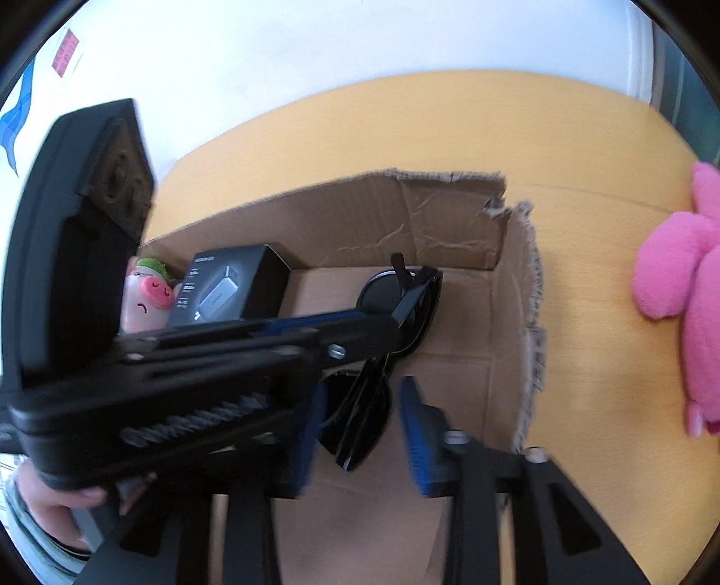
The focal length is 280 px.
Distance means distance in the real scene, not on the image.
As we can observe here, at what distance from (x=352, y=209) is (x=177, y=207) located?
48.4cm

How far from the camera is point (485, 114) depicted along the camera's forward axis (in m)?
0.259

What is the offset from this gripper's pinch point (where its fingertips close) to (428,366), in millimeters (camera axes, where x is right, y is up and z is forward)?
(40, 3, 34)

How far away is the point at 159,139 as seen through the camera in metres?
0.574

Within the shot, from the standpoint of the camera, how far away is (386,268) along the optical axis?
197 mm

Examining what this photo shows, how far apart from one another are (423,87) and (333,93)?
0.196 m

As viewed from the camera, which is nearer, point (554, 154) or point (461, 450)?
point (461, 450)

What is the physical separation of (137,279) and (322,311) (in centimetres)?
21.4

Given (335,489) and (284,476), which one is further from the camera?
(335,489)

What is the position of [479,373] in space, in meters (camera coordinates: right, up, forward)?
(0.071, -0.036, 0.151)

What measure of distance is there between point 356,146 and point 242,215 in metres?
0.202

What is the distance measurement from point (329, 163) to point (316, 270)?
0.166m

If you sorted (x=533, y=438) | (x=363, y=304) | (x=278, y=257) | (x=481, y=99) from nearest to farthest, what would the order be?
(x=533, y=438), (x=363, y=304), (x=278, y=257), (x=481, y=99)

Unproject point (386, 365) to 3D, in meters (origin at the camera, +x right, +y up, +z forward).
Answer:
(0.015, -0.030, 0.155)

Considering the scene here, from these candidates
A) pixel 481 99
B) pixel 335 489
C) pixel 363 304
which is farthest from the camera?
pixel 481 99

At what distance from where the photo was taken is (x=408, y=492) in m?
0.136

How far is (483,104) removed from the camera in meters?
0.271

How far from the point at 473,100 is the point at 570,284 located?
1.013ft

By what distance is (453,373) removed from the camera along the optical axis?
6.16 inches

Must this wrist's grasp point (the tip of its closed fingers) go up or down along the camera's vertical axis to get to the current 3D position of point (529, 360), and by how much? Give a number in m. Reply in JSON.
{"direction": "up", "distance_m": 0.019}

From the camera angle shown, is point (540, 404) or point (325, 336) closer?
point (325, 336)

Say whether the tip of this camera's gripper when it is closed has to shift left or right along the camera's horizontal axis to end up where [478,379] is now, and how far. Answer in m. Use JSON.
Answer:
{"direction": "right", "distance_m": 0.069}

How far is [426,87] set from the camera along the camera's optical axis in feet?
1.088

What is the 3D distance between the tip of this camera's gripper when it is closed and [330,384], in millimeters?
38

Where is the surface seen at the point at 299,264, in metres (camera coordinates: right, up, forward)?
(-0.050, 0.039, 0.221)

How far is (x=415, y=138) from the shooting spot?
10.71 inches

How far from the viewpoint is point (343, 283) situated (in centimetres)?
20.8
